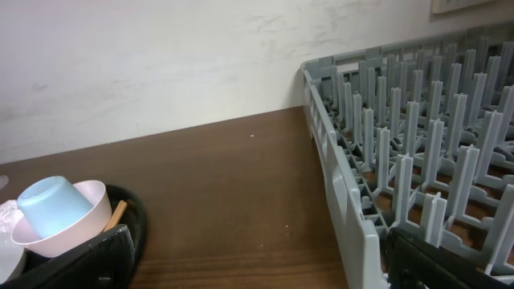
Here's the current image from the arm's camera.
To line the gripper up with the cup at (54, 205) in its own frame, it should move 9.9 in to the left and 5.2 in down.
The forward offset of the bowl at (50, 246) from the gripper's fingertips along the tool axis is 6.3 in.
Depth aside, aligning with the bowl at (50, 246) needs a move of 9.8 in to the left and 6.8 in down.
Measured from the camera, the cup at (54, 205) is 12.6 in away.
